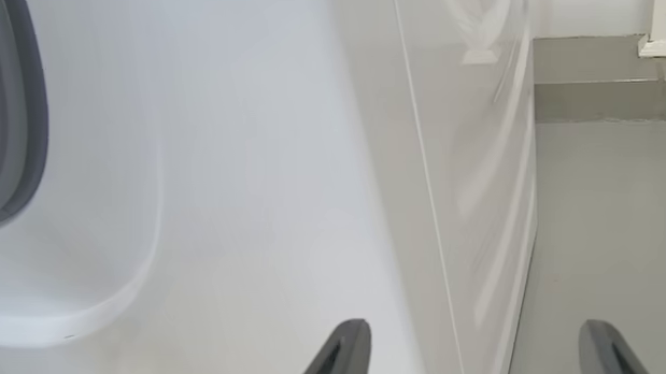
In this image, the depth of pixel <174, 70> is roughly 19 cm.
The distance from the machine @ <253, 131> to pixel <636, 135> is 74 cm.
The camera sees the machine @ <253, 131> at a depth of 19 cm.
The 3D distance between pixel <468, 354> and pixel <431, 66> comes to 17 cm.
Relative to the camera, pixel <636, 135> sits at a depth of 74 cm.
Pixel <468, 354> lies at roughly 30 cm from the camera.
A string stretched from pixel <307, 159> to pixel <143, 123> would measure 8 cm.
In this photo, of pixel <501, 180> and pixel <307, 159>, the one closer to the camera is pixel <307, 159>.
